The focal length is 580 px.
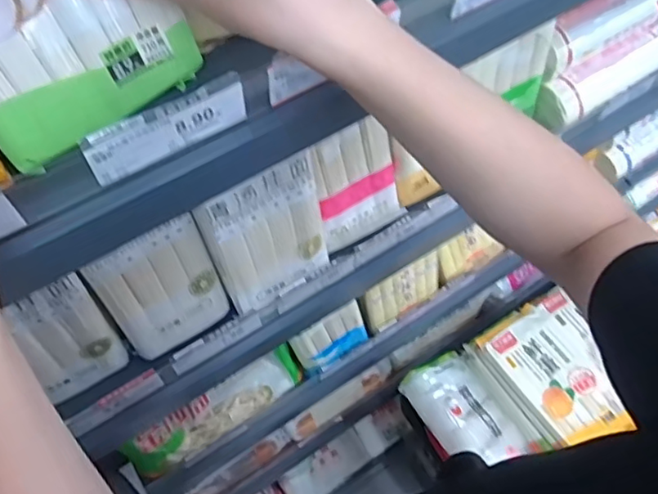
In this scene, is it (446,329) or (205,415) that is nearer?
(205,415)

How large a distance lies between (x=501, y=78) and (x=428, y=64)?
14.62 inches

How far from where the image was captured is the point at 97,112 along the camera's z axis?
0.369 metres

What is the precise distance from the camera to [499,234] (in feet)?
1.326

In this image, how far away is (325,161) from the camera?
60.4 centimetres

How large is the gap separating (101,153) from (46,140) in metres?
0.051

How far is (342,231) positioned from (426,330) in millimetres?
549

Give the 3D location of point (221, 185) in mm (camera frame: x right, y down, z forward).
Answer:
(-90, -51, 486)

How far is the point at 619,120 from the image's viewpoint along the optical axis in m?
1.049

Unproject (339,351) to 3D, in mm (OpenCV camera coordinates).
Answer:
(16, 160, 898)

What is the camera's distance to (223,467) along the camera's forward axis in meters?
1.073

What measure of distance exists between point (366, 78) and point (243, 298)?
1.084ft

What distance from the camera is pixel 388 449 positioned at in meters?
1.445

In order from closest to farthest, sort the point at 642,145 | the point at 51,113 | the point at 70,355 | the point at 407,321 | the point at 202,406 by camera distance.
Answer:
the point at 51,113 → the point at 70,355 → the point at 202,406 → the point at 407,321 → the point at 642,145

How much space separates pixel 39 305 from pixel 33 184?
6.23 inches

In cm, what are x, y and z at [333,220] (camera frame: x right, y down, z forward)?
(0.5, -3.0, 65.7)

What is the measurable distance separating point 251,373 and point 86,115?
53.5 centimetres

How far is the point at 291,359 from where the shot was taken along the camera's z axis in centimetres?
86.3

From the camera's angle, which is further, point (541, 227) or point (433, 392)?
point (433, 392)

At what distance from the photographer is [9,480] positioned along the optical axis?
277 millimetres

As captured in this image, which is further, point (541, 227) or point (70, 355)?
point (70, 355)

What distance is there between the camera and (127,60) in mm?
369

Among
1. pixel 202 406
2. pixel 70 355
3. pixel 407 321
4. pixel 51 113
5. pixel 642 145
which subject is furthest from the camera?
pixel 642 145
